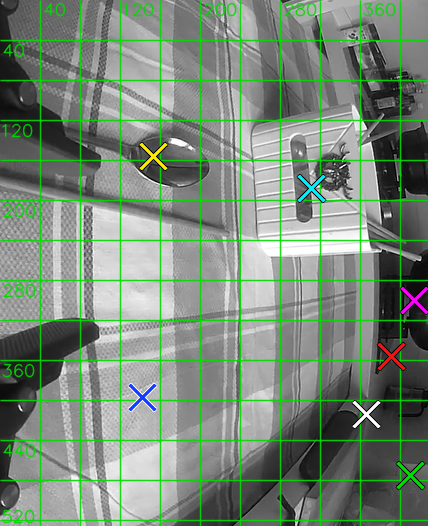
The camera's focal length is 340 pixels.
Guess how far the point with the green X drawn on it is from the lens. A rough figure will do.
The depth is 679 mm.
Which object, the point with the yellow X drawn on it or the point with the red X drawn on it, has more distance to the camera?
Looks like the point with the red X drawn on it.
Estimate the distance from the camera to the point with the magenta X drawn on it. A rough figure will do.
The point with the magenta X drawn on it sits about 839 mm away.
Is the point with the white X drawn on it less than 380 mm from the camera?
No
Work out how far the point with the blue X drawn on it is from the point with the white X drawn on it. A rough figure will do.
Looks like 700 mm.
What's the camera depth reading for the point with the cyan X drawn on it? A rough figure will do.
Estimated at 340 mm.
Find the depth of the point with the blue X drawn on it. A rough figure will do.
Approximately 234 mm.
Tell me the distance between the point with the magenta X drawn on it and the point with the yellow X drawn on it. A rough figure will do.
roughly 878 mm
